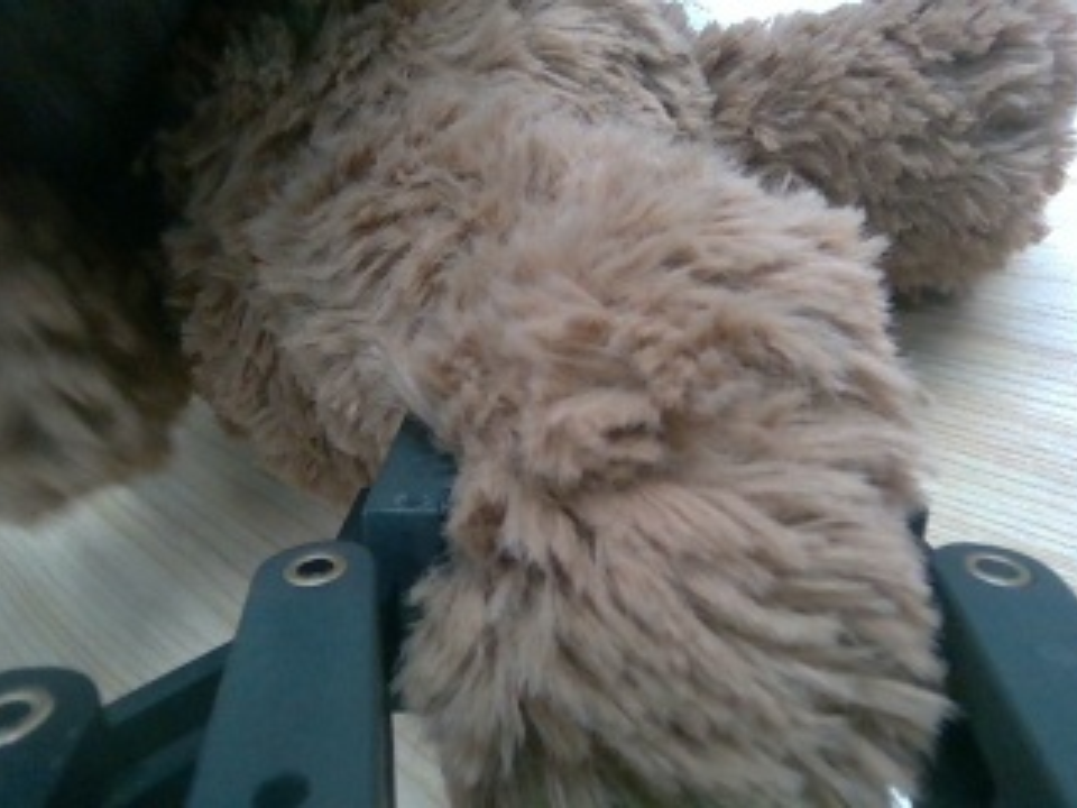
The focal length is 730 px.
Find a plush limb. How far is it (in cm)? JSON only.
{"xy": [896, 99], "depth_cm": 16.5}
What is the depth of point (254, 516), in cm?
19.8
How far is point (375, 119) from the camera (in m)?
0.105
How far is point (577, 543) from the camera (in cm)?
6.9
